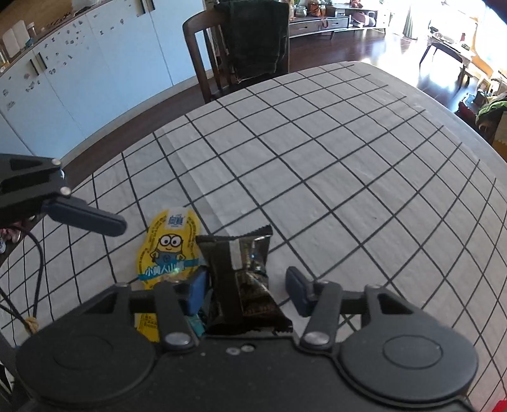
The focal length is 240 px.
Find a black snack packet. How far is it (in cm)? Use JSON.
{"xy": [241, 305], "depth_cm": 11.4}
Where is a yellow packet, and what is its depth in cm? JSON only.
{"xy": [168, 255], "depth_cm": 18.6}
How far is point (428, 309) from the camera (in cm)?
14.7
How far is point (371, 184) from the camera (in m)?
0.214
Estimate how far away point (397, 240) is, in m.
0.182
